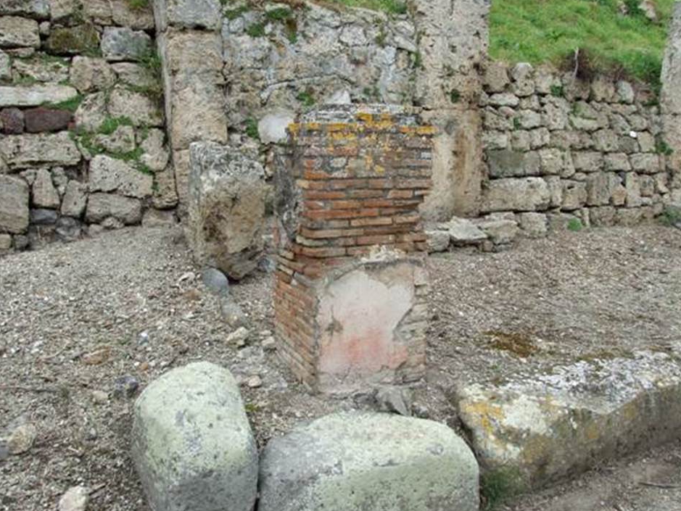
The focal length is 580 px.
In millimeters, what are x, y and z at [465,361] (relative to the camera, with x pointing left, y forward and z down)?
(-830, 3898, 705)

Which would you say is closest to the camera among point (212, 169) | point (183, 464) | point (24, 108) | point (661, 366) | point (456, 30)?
point (183, 464)

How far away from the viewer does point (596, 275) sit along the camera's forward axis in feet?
20.5

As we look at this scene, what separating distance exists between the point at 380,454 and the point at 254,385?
0.94 metres

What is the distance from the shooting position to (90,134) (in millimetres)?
5428

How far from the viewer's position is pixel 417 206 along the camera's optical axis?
3.39m

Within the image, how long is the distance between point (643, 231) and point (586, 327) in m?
3.90

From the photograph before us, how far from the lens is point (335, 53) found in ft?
19.8

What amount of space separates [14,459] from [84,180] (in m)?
3.27

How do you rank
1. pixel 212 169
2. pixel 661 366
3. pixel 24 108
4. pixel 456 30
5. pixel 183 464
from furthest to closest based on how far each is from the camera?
1. pixel 456 30
2. pixel 24 108
3. pixel 212 169
4. pixel 661 366
5. pixel 183 464

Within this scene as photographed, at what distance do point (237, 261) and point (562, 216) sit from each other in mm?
4725

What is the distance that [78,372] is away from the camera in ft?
11.2

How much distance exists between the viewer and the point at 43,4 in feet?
17.5

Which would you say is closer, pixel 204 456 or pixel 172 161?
pixel 204 456

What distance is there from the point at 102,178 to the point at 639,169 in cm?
701

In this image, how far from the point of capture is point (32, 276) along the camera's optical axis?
14.7ft

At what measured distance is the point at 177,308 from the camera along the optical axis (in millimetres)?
4113

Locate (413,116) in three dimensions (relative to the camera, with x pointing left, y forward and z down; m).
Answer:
(-0.41, 3.30, -0.79)

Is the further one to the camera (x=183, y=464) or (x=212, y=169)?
(x=212, y=169)

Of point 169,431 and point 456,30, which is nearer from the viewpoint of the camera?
point 169,431

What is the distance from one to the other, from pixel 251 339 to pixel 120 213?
2508mm

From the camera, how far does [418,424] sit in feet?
9.47

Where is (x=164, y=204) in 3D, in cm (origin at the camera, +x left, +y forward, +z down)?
(172, 568, -50)
